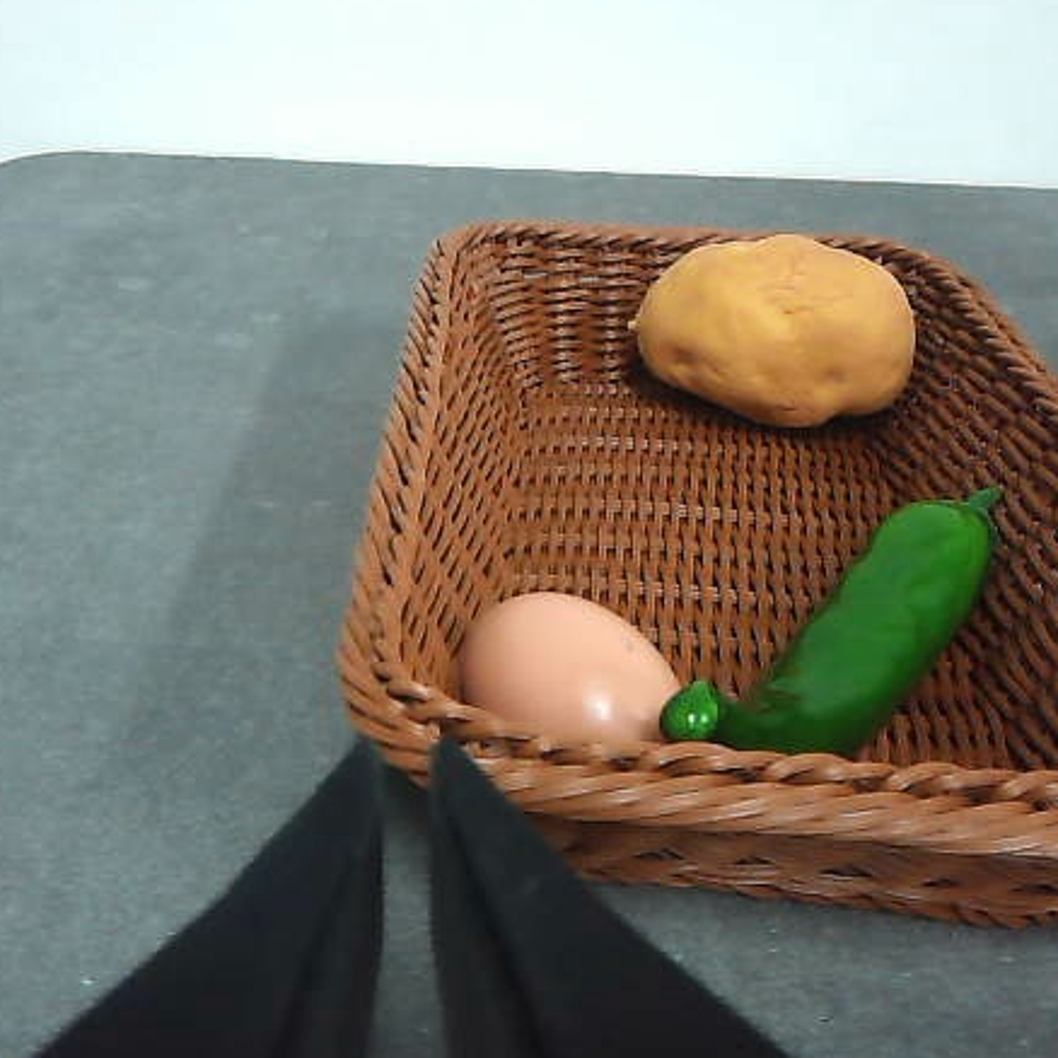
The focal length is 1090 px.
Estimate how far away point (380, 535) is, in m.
0.26
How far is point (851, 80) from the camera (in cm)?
68.5
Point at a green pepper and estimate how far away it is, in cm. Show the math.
Position in the image: (861, 626)
Edge pixels: (823, 602), (905, 698)
Size in the image = sqrt((905 - 823)^2 + (698 - 602)^2) = 126 px
Physical size: about 3.0 cm
Depth = focal length * physical size / size in the image = 1090 * 3.0 / 126 = 26.0 cm
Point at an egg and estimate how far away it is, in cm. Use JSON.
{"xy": [568, 663], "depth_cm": 24.1}
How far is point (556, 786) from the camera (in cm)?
19.8
